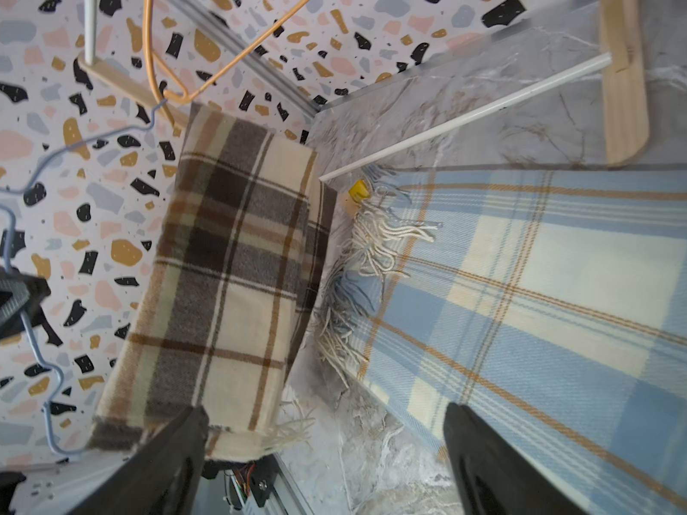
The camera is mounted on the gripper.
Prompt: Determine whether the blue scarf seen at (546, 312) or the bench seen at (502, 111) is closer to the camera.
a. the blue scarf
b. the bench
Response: a

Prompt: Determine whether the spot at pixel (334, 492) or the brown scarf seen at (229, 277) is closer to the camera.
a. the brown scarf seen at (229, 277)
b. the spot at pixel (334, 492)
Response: a

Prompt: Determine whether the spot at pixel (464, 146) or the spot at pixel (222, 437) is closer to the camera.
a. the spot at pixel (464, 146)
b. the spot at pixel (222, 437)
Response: b

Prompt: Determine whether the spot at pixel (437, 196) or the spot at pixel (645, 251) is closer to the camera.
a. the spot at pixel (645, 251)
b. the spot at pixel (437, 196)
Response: a

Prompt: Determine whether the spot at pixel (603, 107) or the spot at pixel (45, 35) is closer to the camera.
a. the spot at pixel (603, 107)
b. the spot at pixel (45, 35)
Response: a

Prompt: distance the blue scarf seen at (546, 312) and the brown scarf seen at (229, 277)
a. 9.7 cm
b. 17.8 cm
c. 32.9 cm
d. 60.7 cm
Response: c

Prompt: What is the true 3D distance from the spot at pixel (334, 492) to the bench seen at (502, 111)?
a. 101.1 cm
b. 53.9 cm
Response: b

